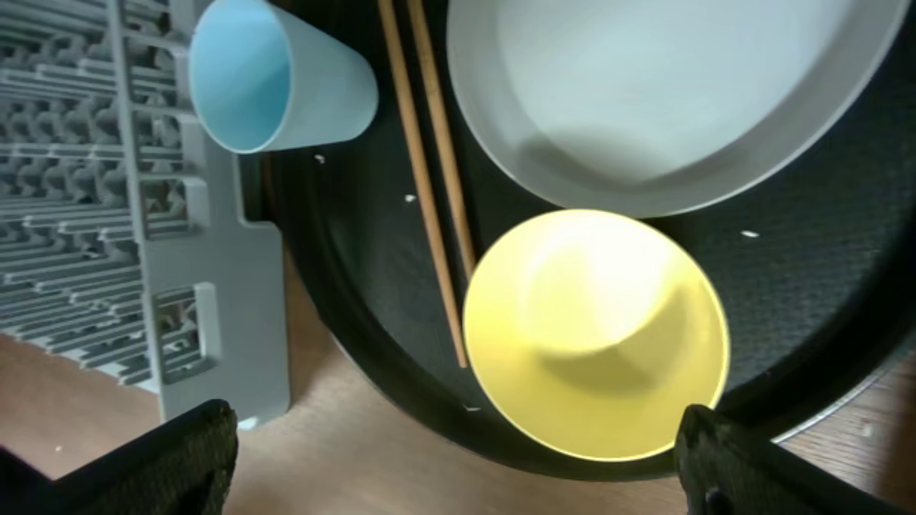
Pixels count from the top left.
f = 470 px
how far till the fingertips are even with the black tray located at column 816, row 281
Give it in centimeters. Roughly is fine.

11

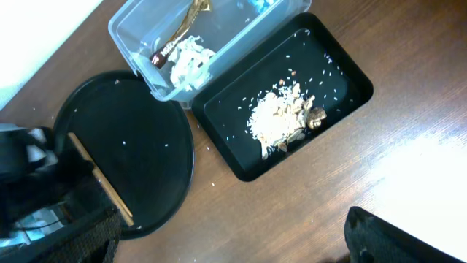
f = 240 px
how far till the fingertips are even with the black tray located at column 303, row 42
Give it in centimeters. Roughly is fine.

39

